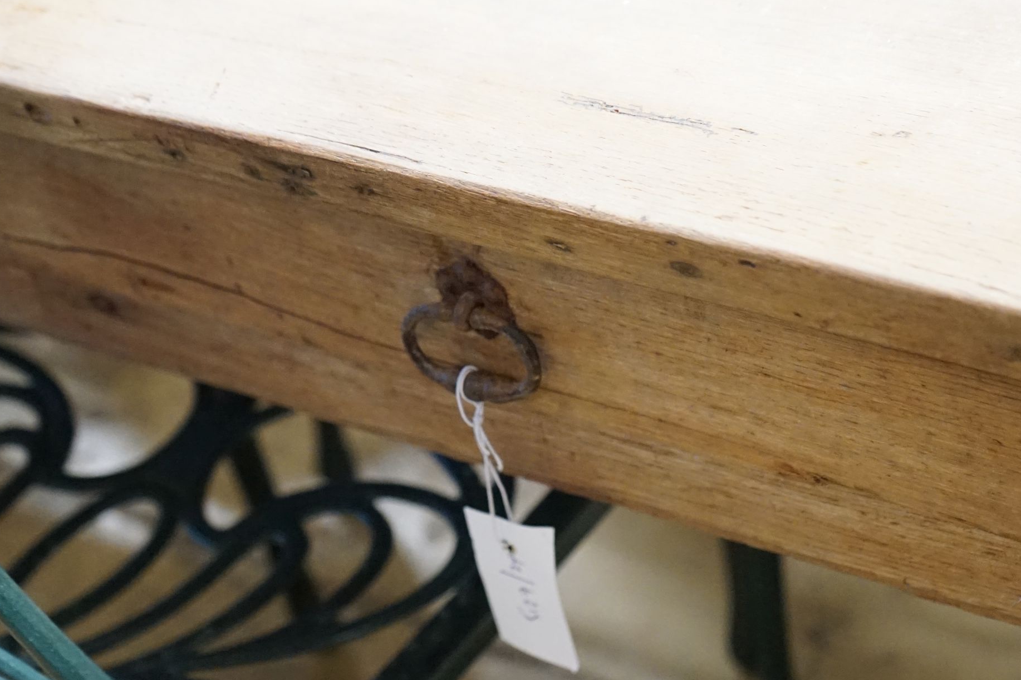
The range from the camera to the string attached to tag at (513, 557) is eight hundred sixty-eight millimetres.
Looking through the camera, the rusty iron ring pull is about seven hundred ninety-one millimetres away.
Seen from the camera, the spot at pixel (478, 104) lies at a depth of seven hundred sixty-six millimetres.
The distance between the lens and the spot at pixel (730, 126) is seven hundred forty-three millimetres.
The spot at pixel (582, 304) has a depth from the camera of seven hundred seventy-two millimetres.
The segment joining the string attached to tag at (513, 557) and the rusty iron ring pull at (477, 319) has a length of one hundred sixteen millimetres.
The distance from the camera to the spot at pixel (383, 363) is eight hundred forty-three millimetres.
